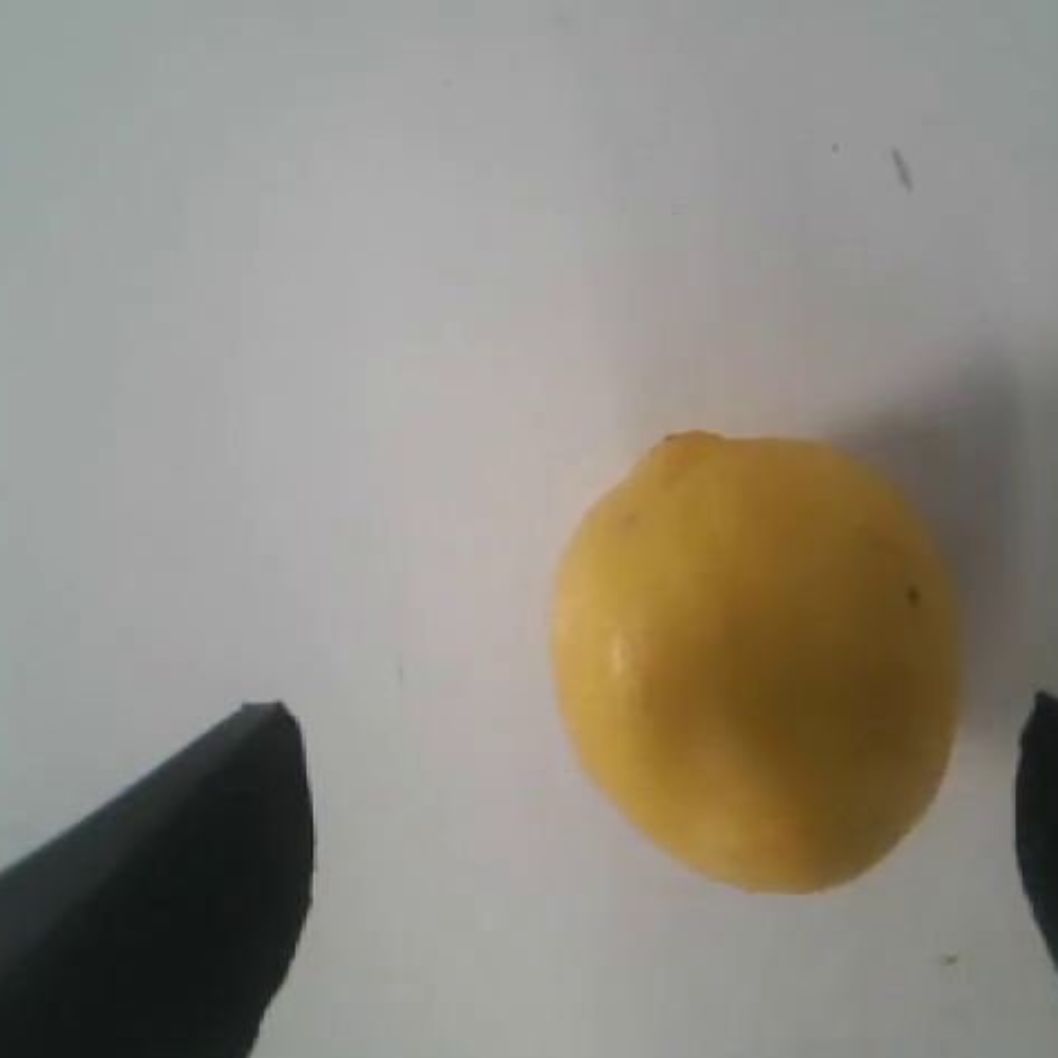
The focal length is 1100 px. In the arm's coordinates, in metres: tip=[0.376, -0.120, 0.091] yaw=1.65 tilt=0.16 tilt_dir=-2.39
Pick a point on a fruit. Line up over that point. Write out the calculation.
Fruit: at (759, 663)
Where the gripper would land: (676, 710)
Gap right in the image ~ 0.011 m
Gap up in the image ~ 0.007 m
Image right, in the arm's axes = (cos(yaw), sin(yaw)) = (cos(1.65), sin(1.65)) = (-0.079, 0.997)
Image up, in the arm's axes = (-sin(yaw), cos(yaw)) = (-0.997, -0.079)
Move = gap right * image right + gap up * image up = 0.011 * (-0.079, 0.997) + 0.007 * (-0.997, -0.079) = (-0.008, 0.010) m
New position = tip + move = (0.376, -0.120) + (-0.008, 0.010) = (0.368, -0.110) m
Distance to move = sqrt((-0.008)**2 + 0.010**2) = 0.013 m
Lined up already (within 0.02 m)? 0.013 < 0.02, so yes
